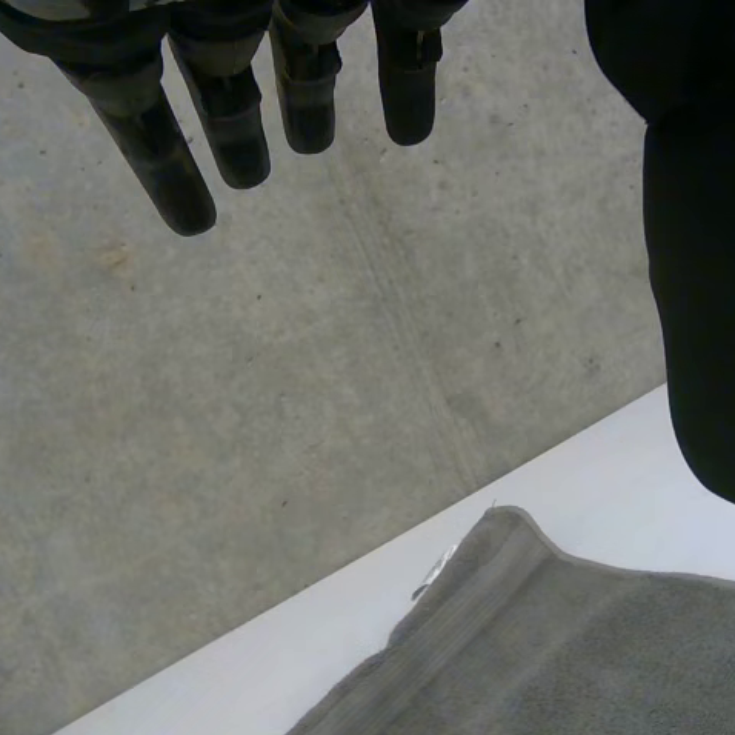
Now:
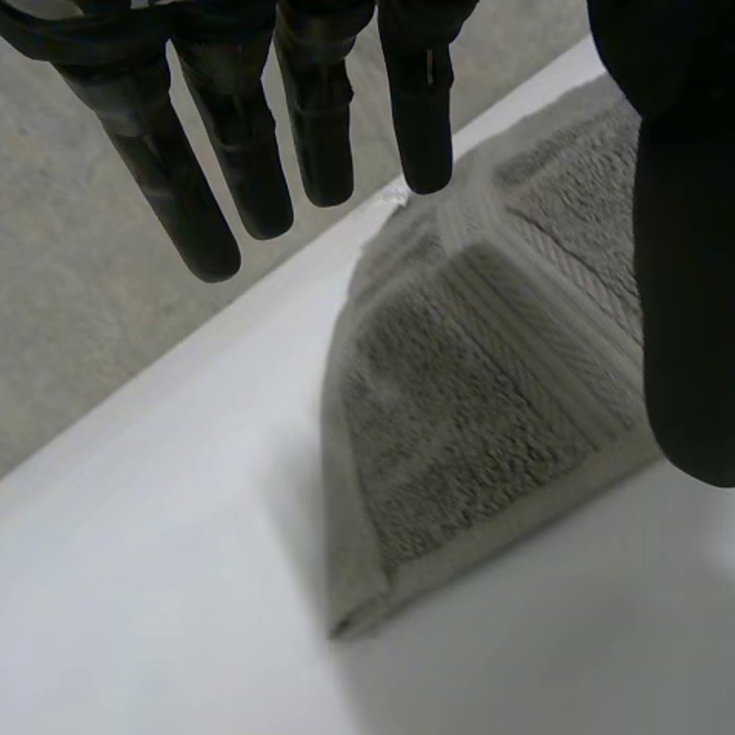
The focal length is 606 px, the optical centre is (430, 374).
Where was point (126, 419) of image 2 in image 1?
[210, 707]
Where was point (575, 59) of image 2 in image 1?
[623, 428]
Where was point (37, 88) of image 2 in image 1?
[210, 419]
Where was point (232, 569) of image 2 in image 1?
out of view
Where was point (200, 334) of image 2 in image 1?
[278, 618]
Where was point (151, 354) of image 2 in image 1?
[235, 621]
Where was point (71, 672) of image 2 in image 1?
out of view
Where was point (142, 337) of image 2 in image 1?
[231, 606]
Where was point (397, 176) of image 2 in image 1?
[462, 498]
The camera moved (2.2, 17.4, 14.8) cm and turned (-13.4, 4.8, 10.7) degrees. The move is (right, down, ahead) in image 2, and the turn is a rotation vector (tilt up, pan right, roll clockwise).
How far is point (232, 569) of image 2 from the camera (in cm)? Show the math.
In image 1: out of view, so can't triangulate
Depth: about 19.7 cm
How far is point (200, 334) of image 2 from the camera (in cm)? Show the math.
In image 1: (278, 618)
Lens distortion: small
With the camera's turn undone = (278, 618) rotated by (13.4, -4.8, -10.7) degrees = (269, 496)
Shift in y = 496 - 334 = 162 px
Pixels from centre = 496 - 374 = 122 px
Depth = (focal length * move down - pixels from centre * move ahead) / shift = (606 * 17.4 - 122 * 14.8) / 162 = (10544.4 - 1805.6) / 162 = 8738.8 / 162 = 53.9 cm
